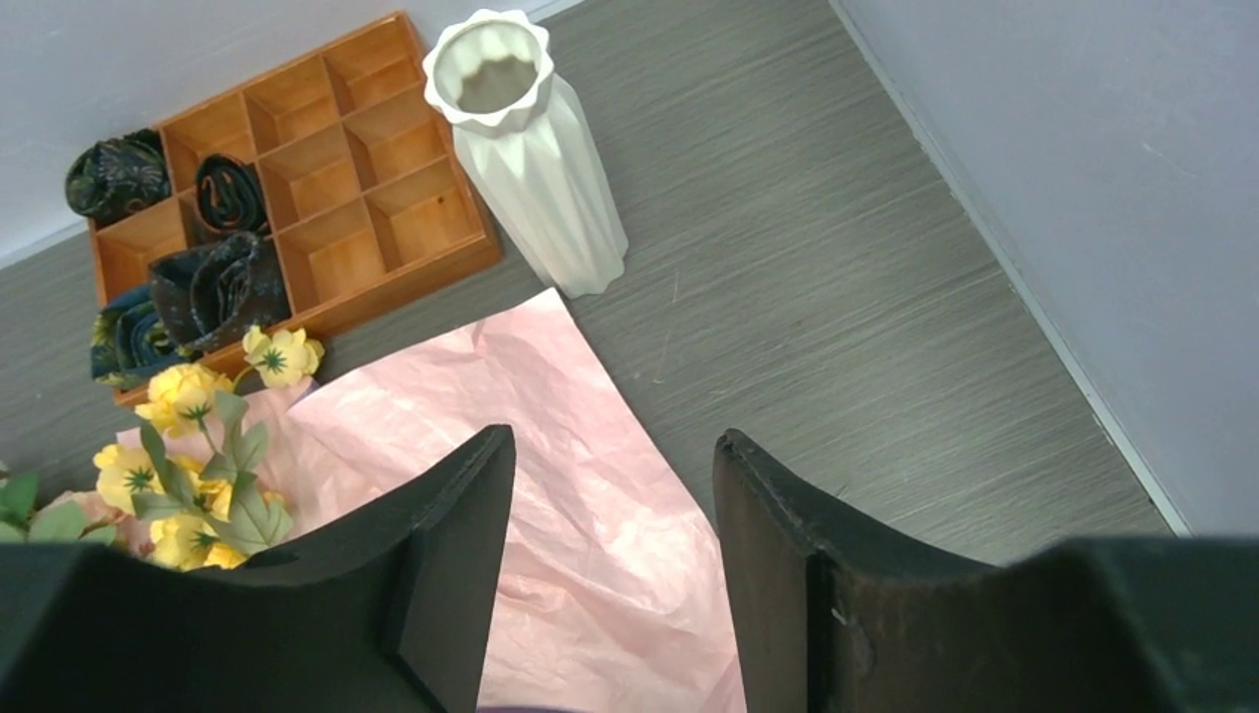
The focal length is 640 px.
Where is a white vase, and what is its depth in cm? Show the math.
Position in the image: (496, 89)
Endpoints: (477, 185), (587, 126)
Size in the image = √((587 - 477)² + (185 - 126)²) = 125 px
Actual size ≈ 7.2 cm
Depth = focal length · actual size / size in the image = 640 · 7.2 / 125 = 36.9 cm
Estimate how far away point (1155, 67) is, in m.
0.343
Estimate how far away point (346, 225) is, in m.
0.577
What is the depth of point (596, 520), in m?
0.448
